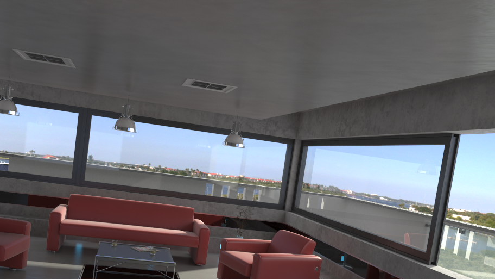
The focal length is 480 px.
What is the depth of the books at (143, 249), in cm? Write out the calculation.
Endpoints: (132, 249), (156, 248)
Real span ≈ 34.6 cm
Span in pixels = √((156 − 132)² + (249 − 248)²) = 24 px
Distance = focal length × real span / span in pixels = 480 × 34.6 / 24 = 692.0 cm
